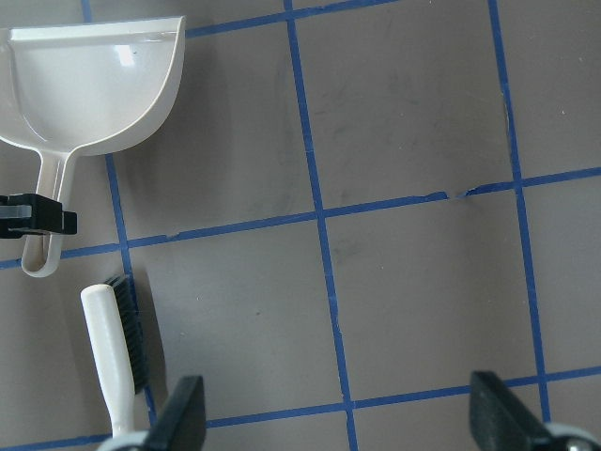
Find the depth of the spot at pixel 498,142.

That's 51.3 cm.

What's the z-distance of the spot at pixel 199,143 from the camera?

52.4 cm, roughly.

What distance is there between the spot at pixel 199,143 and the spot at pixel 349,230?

21.0 cm

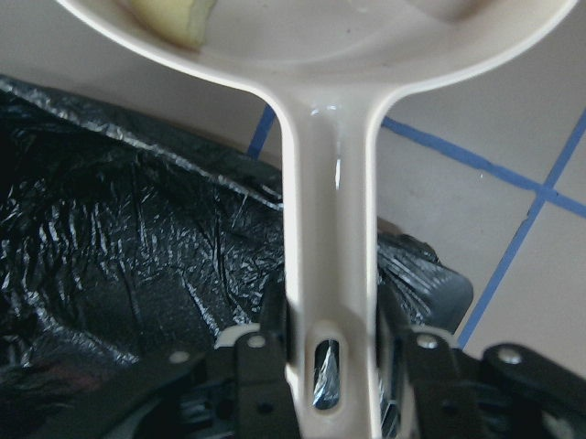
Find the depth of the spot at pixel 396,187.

That's 35.1 cm.

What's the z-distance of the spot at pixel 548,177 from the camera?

36.1 cm, roughly.

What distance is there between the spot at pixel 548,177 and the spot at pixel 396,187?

13.3 cm

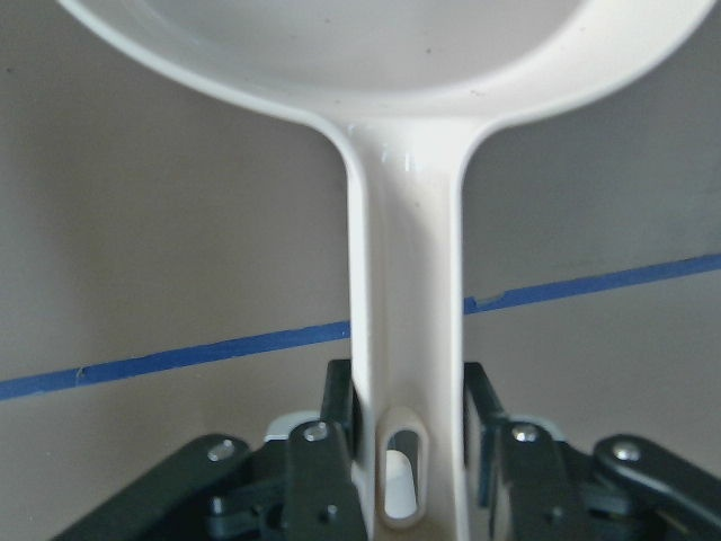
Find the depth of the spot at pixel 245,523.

That's 10.1 cm.

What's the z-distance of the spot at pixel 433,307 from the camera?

14.8 cm, roughly.

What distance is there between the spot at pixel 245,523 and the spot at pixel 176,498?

1.8 cm

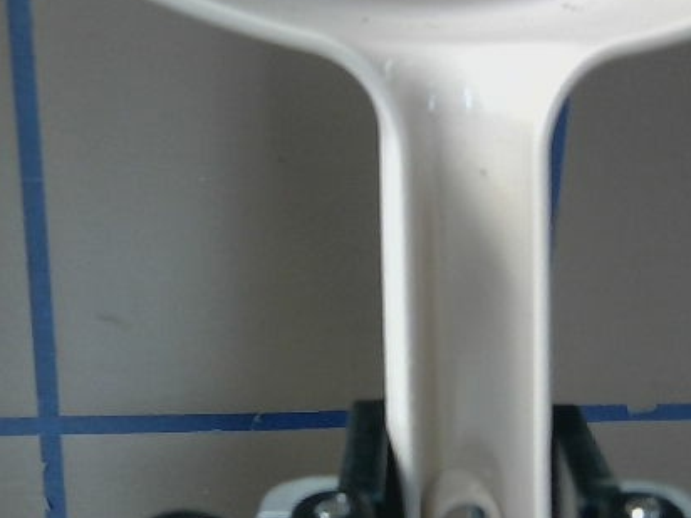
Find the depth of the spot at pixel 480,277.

That's 14.2 cm.

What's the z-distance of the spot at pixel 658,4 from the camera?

17.9 cm, roughly.

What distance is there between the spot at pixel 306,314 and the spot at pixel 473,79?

23.8 cm

